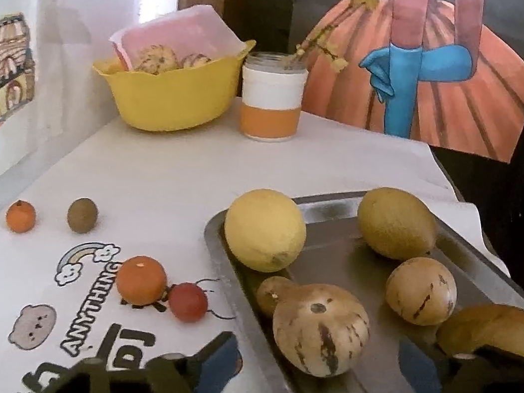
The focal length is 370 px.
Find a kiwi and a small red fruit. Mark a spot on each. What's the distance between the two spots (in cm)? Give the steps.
Kiwi: pixel (84, 214), depth ≈ 25.3 cm
Small red fruit: pixel (186, 298), depth ≈ 20.7 cm
Difference across the image ≈ 12.3 cm
Depth difference = 25.3 - 20.7 = 4.6 cm
Total distance = sqrt(difference across the image^2 + depth difference^2) = sqrt(12.3^2 + 4.6^2) = 13.1 cm
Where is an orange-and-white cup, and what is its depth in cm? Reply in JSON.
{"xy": [275, 81], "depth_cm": 40.7}
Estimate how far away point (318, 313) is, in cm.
18.1
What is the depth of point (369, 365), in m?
0.21
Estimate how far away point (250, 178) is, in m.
0.37
